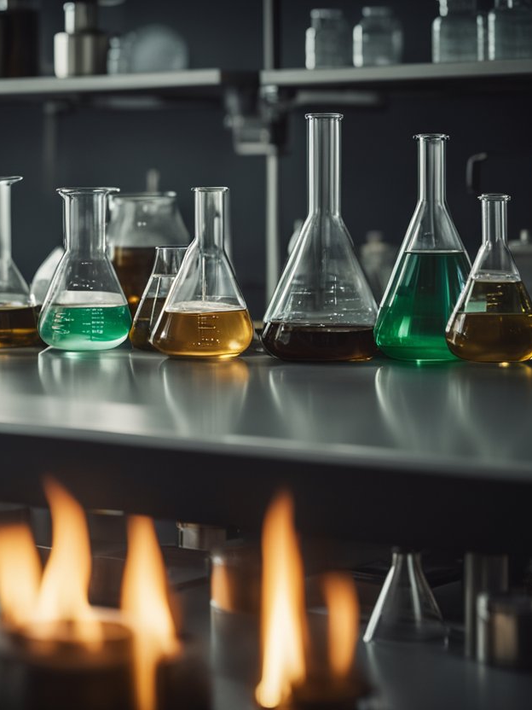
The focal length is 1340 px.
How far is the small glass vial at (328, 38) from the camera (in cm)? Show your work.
Opposite edges: (328, 8), (328, 68)
Real size ≈ 11.8 cm
Size in the image = 68 − 8 = 60 px
Depth = focal length × real size ÷ size in the image = 1340 × 11.8 ÷ 60 = 263.5 cm
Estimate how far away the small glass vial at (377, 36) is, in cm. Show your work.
Opposite edges: (376, 6), (376, 66)
Real size ≈ 11.6 cm
Size in the image = 66 − 6 = 60 px
Depth = focal length × real size ÷ size in the image = 1340 × 11.6 ÷ 60 = 259.1 cm
